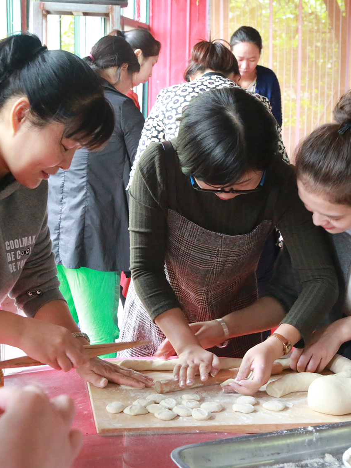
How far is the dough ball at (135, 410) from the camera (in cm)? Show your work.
Edge pixels: (123, 411), (146, 408)
Real size ~ 5.4 cm
Size in pixels = sqrt((146 - 123)**2 + (411 - 408)**2) = 23 px
Focal length ~ 580 px
Distance = focal length * real size / size in pixels = 580 * 5.4 / 23 = 136.2 cm
